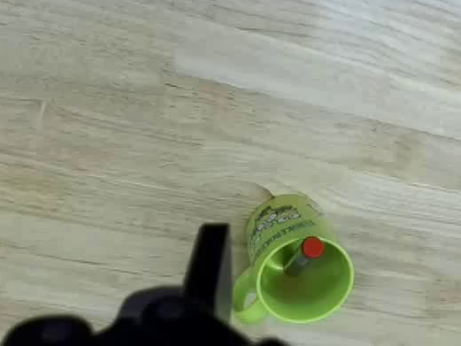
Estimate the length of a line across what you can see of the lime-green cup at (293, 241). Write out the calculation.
Actual size ≈ 12.0 cm
Edge pixels: (293, 195), (293, 322)
Size in pixels = 322 - 195 = 127 px
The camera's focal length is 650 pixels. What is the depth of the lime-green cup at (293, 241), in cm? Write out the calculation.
Distance from the camera = focal length × actual size / size in pixels = 650 × 12.0 / 127 = 61.4 cm
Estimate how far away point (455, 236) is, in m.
0.678
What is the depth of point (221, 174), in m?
0.613
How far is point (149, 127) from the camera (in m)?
0.586
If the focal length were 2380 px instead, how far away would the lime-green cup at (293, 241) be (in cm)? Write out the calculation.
Distance from the camera = focal length × actual size / size in pixels = 2380 × 12.0 / 127 = 224.9 cm
